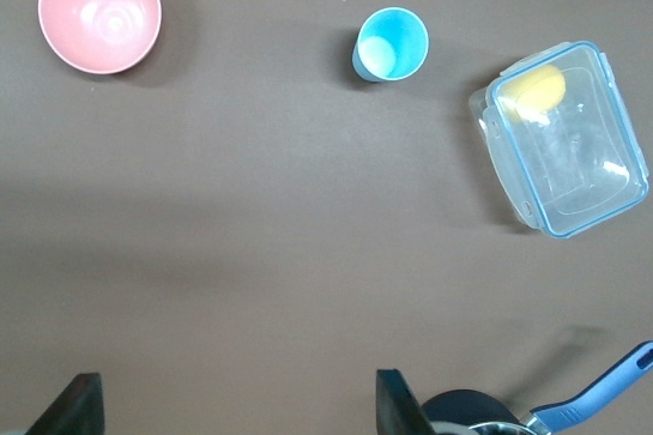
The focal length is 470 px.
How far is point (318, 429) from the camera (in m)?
0.631
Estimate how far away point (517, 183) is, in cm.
54.7
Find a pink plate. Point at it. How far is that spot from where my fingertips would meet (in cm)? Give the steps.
Where the fingertips would meet: pixel (242, 376), depth: about 16.4 cm
Pink plate: pixel (97, 1), depth: about 54.7 cm
Ahead = object depth - fingertip depth = 54.7 - 16.4 = 38.3 cm
Right of the fingertips: about -19.7 cm
Down from the fingertips: about -30.5 cm
Distance = sqrt(ahead^2 + right^2 + down^2) = sqrt(38.3^2 + (-19.7)^2 + (-30.5)^2) = 52.8 cm
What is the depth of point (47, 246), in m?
0.591
